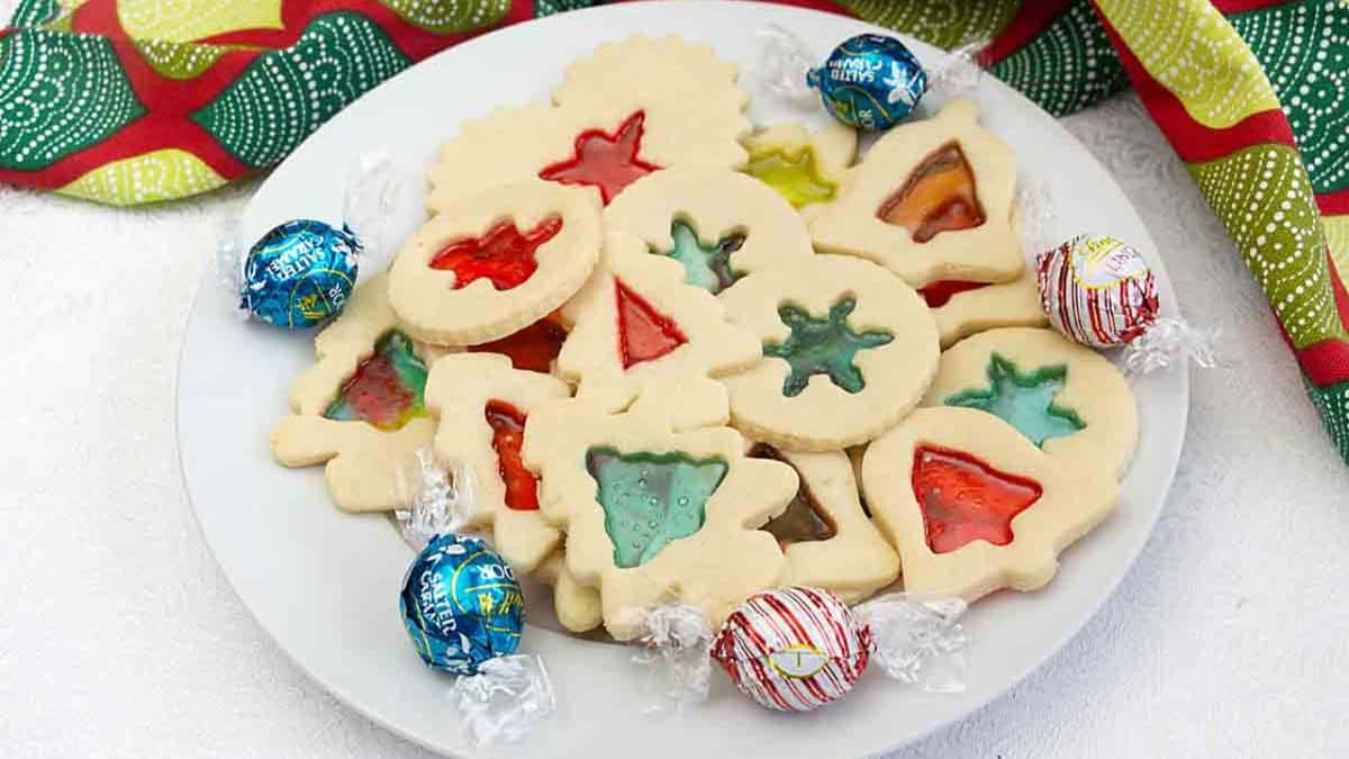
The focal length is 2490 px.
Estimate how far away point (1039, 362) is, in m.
0.51
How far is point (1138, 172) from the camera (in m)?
0.59
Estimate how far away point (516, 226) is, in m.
0.54
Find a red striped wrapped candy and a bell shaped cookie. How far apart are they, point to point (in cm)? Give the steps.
Red striped wrapped candy: pixel (794, 649), depth ≈ 45.2 cm
Bell shaped cookie: pixel (978, 502), depth ≈ 49.3 cm
Difference across the image ≈ 4.6 cm
Depth difference = 49.3 − 45.2 = 4.1 cm
Straight-line distance = √(difference across the image² + depth difference²) = √(4.6² + 4.1²) = 6.2 cm
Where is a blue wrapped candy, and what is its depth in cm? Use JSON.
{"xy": [461, 604], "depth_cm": 46.4}
